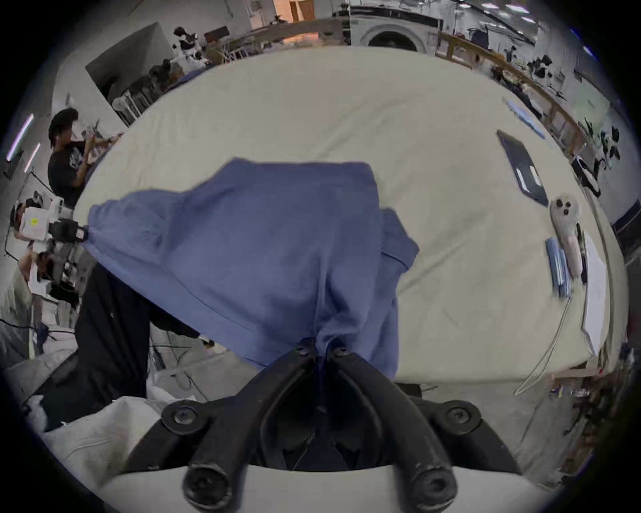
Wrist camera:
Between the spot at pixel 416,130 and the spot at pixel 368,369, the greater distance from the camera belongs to the spot at pixel 416,130.
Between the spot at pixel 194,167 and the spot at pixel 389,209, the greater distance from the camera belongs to the spot at pixel 194,167.
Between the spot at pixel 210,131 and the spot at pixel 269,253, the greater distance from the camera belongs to the spot at pixel 210,131.
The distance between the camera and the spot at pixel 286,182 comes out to 7 inches.
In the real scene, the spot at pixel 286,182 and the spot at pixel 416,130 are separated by 8 inches, point to point.
